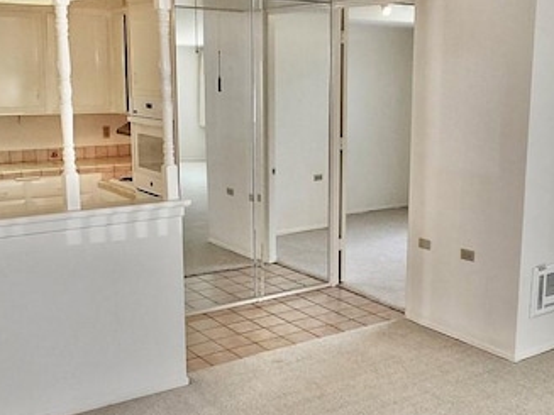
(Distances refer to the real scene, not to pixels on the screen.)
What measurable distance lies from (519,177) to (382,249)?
2.94 m

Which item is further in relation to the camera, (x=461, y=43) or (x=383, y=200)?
(x=383, y=200)

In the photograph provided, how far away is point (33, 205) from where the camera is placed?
393 cm

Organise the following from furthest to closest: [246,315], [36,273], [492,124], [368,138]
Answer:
1. [368,138]
2. [246,315]
3. [492,124]
4. [36,273]

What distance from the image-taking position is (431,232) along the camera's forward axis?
4.71 m

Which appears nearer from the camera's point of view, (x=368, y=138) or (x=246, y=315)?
(x=246, y=315)

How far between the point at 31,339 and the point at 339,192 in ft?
9.41

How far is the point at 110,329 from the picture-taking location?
12.3ft

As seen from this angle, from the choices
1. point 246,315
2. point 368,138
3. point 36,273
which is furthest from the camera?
point 368,138

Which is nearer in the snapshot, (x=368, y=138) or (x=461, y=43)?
(x=461, y=43)

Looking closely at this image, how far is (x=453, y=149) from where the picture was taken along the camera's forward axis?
447 centimetres

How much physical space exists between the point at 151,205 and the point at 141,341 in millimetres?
733

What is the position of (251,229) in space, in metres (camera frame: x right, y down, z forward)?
(-0.21, 0.18, 5.91)

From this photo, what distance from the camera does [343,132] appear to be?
5.47 metres

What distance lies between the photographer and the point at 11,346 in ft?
11.4

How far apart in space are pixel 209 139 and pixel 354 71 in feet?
10.8

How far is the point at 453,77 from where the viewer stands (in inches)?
174

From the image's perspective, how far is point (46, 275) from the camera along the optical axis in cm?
353

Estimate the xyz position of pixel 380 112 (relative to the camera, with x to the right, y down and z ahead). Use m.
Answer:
(1.29, -1.18, 8.75)

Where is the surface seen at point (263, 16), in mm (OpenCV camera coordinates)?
(-102, -1526, 5658)

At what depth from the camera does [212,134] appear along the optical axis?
5725mm

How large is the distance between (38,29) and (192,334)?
9.06 feet

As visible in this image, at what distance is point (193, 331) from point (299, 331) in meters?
0.72
